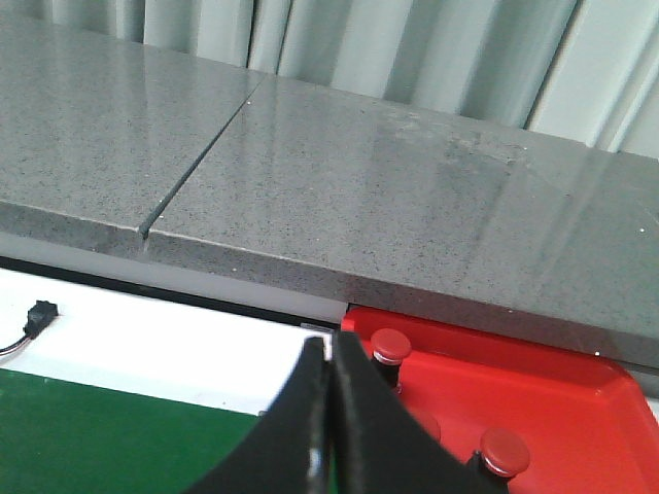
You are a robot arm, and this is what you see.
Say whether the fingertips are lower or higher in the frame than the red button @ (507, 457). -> Higher.
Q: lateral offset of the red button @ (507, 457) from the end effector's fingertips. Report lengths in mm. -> Right 133 mm.
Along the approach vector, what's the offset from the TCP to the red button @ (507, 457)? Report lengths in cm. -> 20.8 cm.
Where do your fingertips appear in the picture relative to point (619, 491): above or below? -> Above.
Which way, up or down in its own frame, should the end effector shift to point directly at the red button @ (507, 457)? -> Down.
